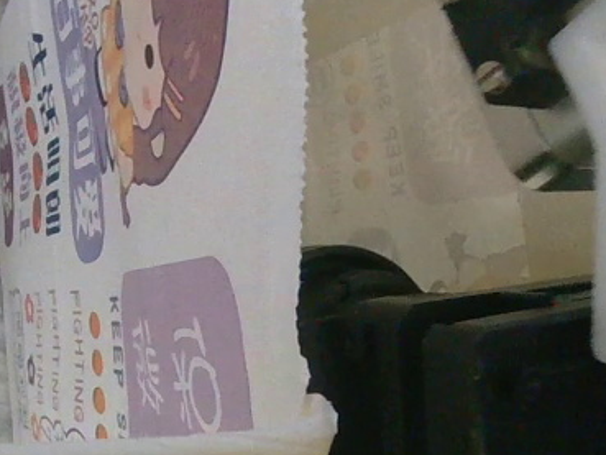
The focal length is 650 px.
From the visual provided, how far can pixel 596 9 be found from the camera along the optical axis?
10.4 centimetres

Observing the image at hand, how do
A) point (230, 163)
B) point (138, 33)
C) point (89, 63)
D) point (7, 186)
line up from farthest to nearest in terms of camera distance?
point (7, 186) → point (89, 63) → point (138, 33) → point (230, 163)

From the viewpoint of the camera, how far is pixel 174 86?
0.432ft

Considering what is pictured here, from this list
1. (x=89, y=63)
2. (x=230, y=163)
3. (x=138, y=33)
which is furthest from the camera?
(x=89, y=63)

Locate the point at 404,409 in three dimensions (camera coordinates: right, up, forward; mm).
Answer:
(15, -28, 97)

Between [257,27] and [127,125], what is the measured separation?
62mm

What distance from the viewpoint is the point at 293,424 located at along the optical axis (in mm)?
93

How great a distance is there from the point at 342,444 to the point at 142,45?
9.6cm

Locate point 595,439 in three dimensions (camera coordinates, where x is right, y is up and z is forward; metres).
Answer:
(0.043, -0.031, 0.094)

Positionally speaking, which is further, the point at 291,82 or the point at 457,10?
the point at 457,10

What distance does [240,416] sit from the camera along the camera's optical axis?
10.7cm

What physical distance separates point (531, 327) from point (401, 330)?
0.061ft

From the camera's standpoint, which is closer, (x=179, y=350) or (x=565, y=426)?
(x=565, y=426)

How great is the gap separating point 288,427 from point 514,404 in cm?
3.2

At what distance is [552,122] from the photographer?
0.12 metres

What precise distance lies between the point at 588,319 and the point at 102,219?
0.12 metres

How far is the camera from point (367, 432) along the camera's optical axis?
0.10m

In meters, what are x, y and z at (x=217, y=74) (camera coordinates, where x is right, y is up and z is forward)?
(-0.015, 0.027, 0.116)

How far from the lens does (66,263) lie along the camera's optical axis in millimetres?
202

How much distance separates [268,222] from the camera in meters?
0.10

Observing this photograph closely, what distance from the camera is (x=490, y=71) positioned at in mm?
121

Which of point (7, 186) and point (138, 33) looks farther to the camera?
point (7, 186)

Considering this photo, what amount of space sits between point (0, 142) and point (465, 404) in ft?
0.85
